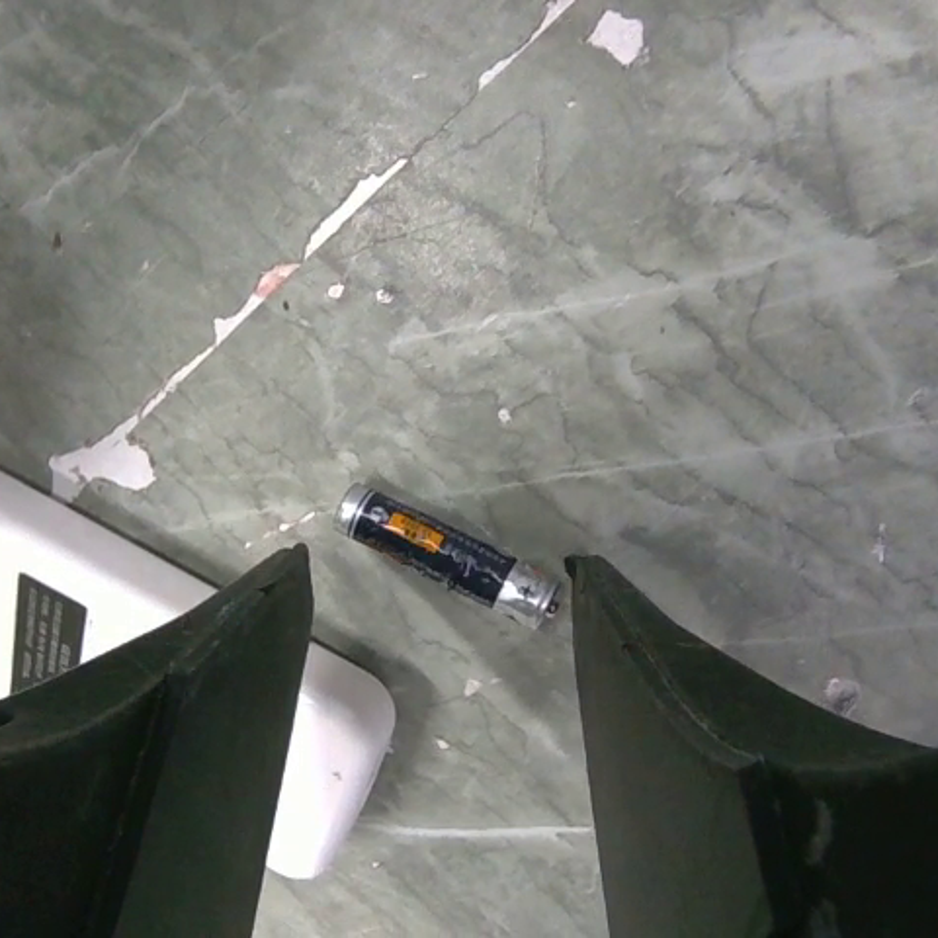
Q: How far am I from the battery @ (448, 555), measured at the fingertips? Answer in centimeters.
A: 0.3 centimeters
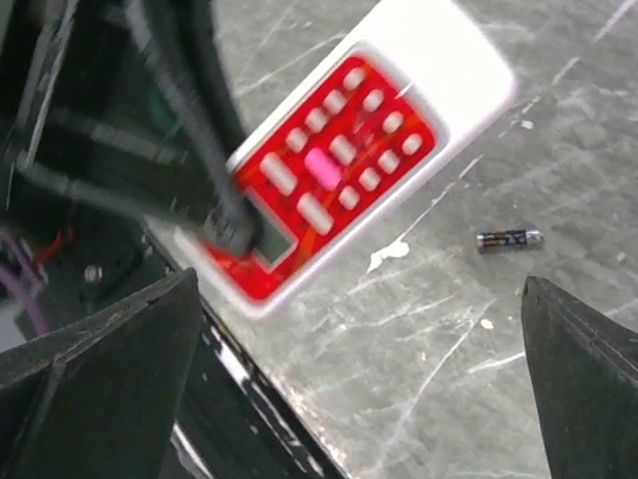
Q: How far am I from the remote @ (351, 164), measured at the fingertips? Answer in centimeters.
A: 6.6 centimeters
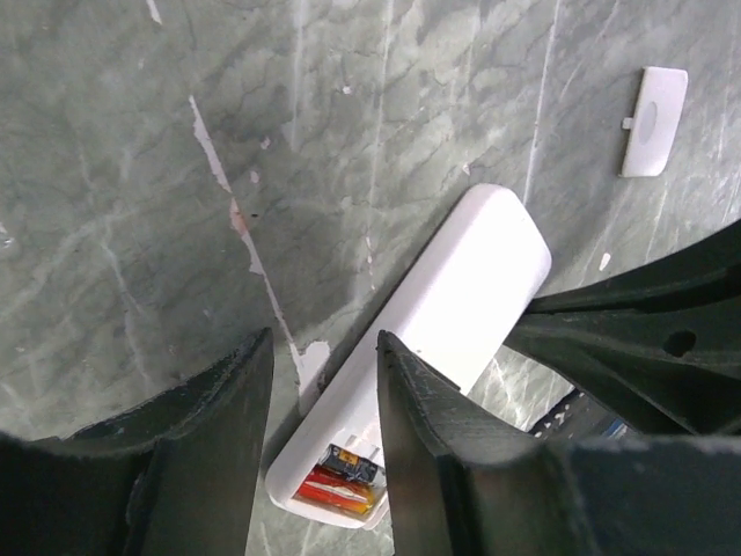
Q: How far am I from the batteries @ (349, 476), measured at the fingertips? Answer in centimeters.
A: 5.9 centimeters
